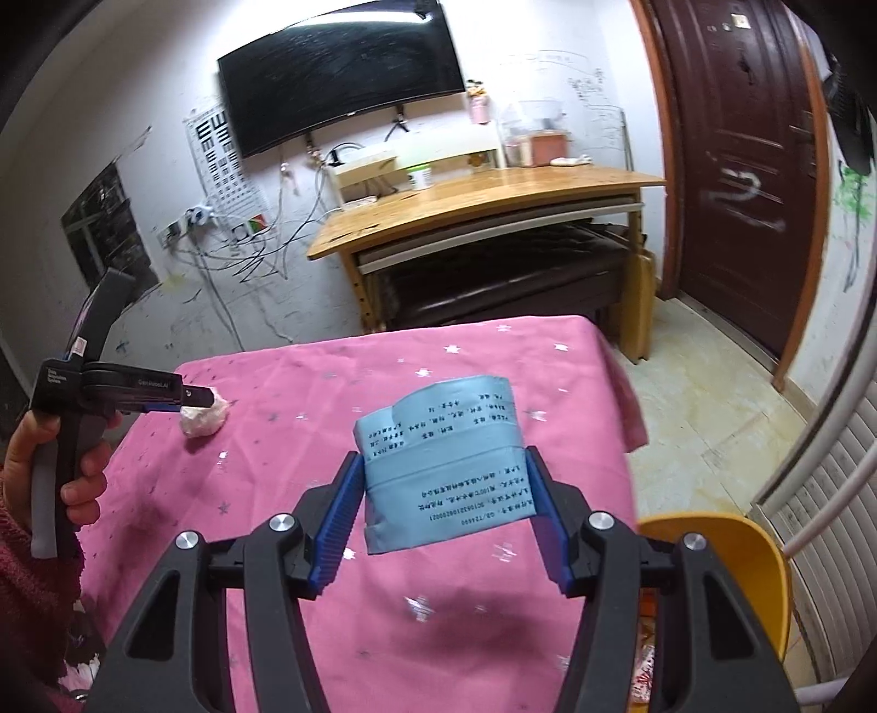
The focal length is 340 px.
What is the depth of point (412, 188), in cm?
127.4
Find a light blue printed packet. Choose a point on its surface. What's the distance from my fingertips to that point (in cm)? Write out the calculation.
Where the fingertips would meet: at (442, 467), depth ≈ 12.9 cm
Light blue printed packet: at (445, 466), depth ≈ 9.6 cm
Ahead = object depth - fingertip depth = 9.6 - 12.9 = -3.3 cm
Right of the fingertips ≈ 0.1 cm
Down from the fingertips ≈ -1.0 cm
Distance = sqrt(ahead^2 + right^2 + down^2) = sqrt((-3.3)^2 + 0.1^2 + (-1.0)^2) = 3.4 cm
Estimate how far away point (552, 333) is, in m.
0.261
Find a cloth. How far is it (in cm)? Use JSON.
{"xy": [461, 624], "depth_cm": 12.1}
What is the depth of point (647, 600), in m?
0.294
